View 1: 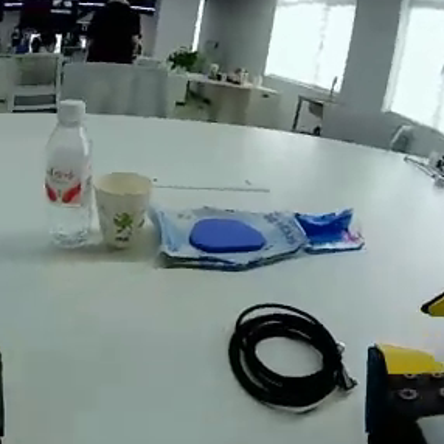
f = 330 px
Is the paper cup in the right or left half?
Left
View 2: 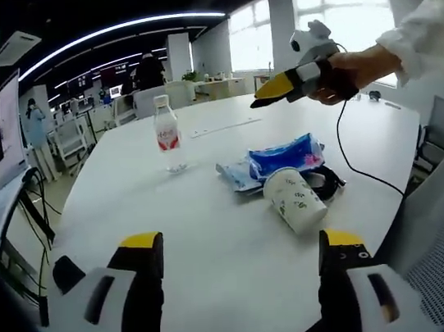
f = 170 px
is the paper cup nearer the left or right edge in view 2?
Right
